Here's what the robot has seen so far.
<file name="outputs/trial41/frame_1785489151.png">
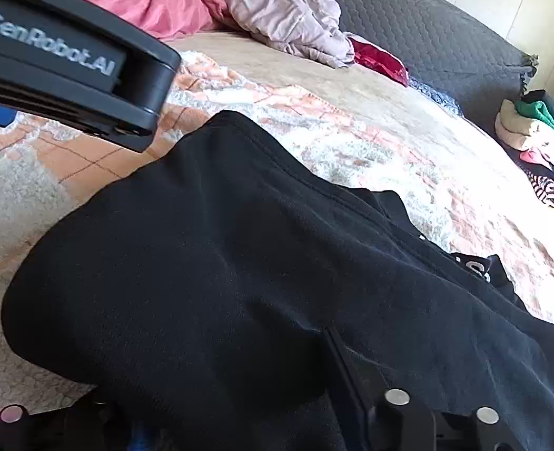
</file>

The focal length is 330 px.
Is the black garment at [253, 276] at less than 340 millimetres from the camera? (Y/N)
Y
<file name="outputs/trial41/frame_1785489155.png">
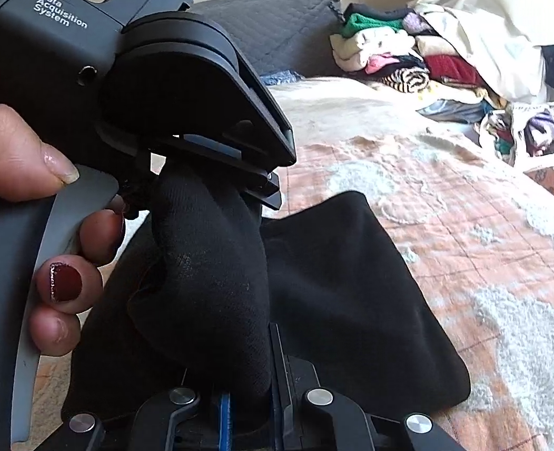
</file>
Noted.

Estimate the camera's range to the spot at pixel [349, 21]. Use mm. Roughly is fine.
approximately 1443 millimetres
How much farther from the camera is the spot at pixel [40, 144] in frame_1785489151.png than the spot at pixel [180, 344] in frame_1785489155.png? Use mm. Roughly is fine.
110 millimetres
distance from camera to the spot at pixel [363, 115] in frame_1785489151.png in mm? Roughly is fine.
approximately 559 millimetres
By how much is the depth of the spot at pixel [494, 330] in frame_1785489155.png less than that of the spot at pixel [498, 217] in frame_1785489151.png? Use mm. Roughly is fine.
279 millimetres
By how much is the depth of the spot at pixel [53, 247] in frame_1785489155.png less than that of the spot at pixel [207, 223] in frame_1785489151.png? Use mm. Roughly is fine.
83 millimetres
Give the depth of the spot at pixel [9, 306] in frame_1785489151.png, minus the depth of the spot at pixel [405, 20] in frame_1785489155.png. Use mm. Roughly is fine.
-1282 millimetres
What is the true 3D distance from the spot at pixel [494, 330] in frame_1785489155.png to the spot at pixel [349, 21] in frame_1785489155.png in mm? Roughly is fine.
approximately 1723 millimetres
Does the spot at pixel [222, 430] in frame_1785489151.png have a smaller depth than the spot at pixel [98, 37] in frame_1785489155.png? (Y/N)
N
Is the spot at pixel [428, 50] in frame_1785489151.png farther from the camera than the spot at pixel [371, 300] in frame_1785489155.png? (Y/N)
Y
